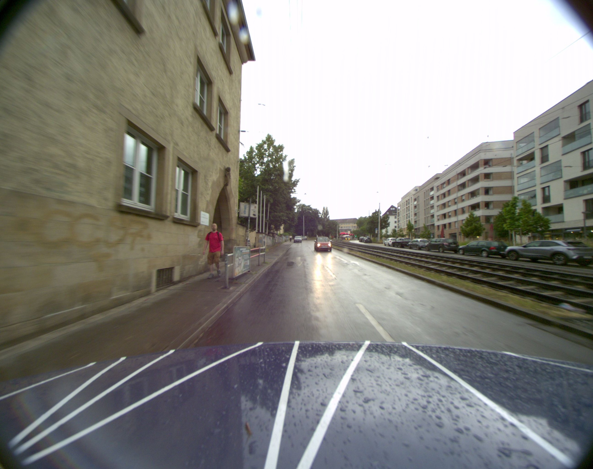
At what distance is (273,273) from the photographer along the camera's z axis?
31.0 ft

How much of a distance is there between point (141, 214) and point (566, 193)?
43.6m

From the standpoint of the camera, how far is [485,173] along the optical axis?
42090mm

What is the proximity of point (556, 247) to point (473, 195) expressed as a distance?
41.7 m

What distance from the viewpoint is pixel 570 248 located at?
40.9 feet

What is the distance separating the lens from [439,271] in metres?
9.08

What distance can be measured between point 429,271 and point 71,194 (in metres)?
11.7

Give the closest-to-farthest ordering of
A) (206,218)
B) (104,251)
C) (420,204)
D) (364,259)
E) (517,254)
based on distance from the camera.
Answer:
(104,251) < (206,218) < (364,259) < (517,254) < (420,204)

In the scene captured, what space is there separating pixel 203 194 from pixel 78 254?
15.1 feet

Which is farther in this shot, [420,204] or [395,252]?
[420,204]

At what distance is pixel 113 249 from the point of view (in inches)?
153

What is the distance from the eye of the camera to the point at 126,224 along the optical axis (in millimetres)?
4186

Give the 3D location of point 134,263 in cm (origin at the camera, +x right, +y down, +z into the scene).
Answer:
(-344, 57, 439)

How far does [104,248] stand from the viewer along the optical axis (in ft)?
12.2

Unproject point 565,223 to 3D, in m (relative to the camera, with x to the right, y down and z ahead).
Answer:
(34.02, -1.71, 26.46)

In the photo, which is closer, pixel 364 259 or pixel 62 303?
pixel 62 303

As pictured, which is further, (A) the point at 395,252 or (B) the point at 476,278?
(A) the point at 395,252

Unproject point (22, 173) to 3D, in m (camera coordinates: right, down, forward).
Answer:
(-3.46, -0.79, 2.62)

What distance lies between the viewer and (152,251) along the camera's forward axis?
493 cm

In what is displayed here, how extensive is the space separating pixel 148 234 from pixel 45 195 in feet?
6.66

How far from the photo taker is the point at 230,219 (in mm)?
10510

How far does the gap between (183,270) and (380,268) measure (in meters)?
8.35

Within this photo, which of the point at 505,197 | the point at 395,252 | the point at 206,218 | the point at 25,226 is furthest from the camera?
the point at 505,197
